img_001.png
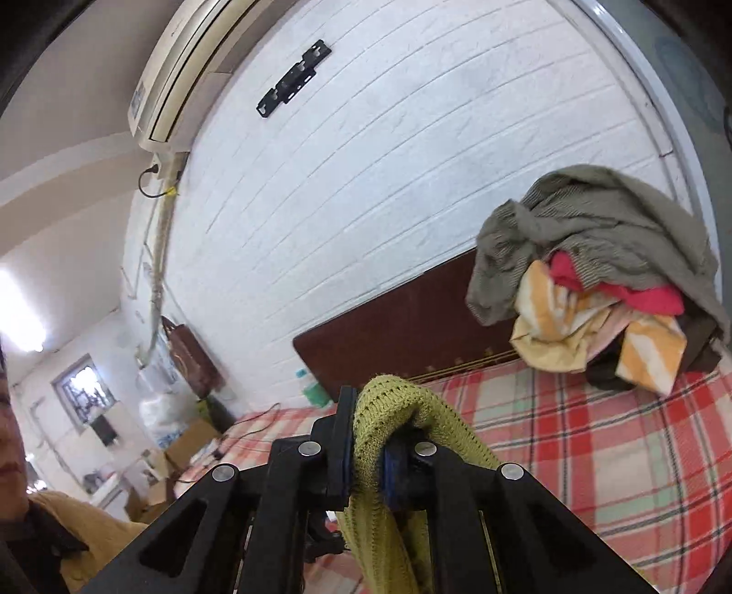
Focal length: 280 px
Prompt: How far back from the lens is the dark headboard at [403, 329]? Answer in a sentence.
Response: The estimated depth of the dark headboard at [403, 329] from the camera is 64.6 cm.

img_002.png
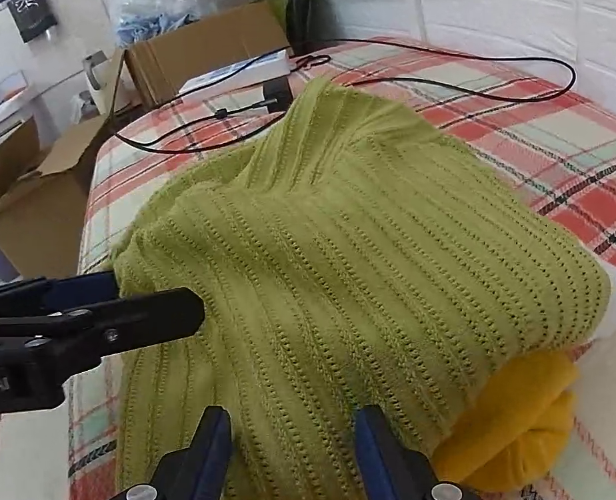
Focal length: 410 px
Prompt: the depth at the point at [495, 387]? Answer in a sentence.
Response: From the lens, the point at [495, 387] is about 13.4 cm away.

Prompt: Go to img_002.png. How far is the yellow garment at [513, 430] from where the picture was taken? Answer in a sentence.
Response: The yellow garment at [513, 430] lies at roughly 12.4 cm from the camera.

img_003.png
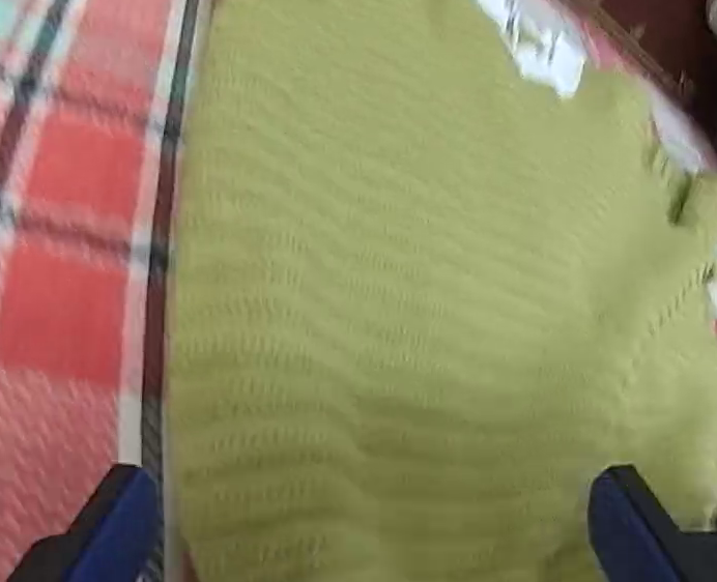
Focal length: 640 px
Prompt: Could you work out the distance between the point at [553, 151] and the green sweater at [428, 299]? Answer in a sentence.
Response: Going straight from the point at [553, 151] to the green sweater at [428, 299] covers 18.3 cm.

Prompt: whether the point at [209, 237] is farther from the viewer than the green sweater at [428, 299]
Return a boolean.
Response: false

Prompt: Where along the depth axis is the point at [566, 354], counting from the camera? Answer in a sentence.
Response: The camera sees the point at [566, 354] at a depth of 26.2 cm.

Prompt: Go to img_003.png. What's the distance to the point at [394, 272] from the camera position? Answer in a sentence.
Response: The camera is separated from the point at [394, 272] by 21.9 cm.

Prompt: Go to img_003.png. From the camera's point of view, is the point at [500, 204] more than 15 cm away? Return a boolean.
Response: true

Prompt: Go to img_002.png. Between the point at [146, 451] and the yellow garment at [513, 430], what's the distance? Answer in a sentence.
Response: The point at [146, 451] and the yellow garment at [513, 430] sit about 13.4 cm from each other.

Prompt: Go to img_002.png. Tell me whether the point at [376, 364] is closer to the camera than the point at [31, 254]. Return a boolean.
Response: true

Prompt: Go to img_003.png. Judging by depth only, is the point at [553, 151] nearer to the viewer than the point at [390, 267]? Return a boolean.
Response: false

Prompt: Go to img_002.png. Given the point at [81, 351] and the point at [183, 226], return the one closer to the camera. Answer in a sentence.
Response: The nearer to the camera, of the point at [81, 351] and the point at [183, 226], is the point at [81, 351].

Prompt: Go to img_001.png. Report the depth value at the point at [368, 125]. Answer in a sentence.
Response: The camera's distance to the point at [368, 125] comes out to 47.3 cm.

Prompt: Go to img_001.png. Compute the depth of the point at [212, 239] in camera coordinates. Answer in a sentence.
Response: The camera's distance to the point at [212, 239] comes out to 84.5 cm.

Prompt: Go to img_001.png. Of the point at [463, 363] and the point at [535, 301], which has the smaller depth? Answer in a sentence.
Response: Of the point at [463, 363] and the point at [535, 301], nearest the camera position is the point at [535, 301].

